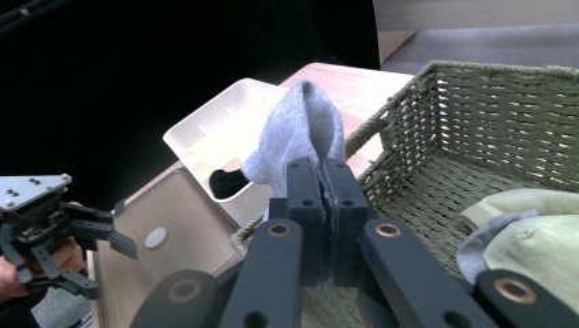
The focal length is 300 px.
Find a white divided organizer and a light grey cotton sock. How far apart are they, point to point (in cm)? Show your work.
White divided organizer: at (212, 140), depth ≈ 53.3 cm
Light grey cotton sock: at (473, 246), depth ≈ 24.1 cm
Difference in the image plane ≈ 30.8 cm
Depth difference = 53.3 − 24.1 = 29.2 cm
Straight-line distance = √(difference in the image plane² + depth difference²) = √(30.8² + 29.2²) = 42.4 cm
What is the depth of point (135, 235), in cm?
47.9
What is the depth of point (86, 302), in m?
1.340
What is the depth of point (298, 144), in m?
0.135
